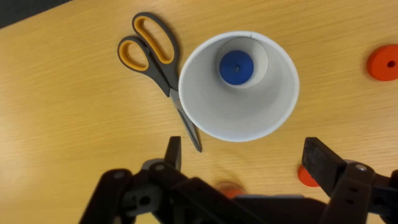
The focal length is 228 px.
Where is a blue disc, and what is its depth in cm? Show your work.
Position in the image: (231, 69)
Edges: (236, 50), (236, 85)
Size in pixels = 85 - 50 = 35 px
True size ≈ 4.0 cm
Distance from the camera = focal length * true size / size in pixels = 228 * 4.0 / 35 = 26.1 cm
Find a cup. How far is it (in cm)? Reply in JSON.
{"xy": [237, 109], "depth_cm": 22.4}
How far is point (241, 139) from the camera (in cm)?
17.4
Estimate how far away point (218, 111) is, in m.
0.215
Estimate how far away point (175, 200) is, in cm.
9.4
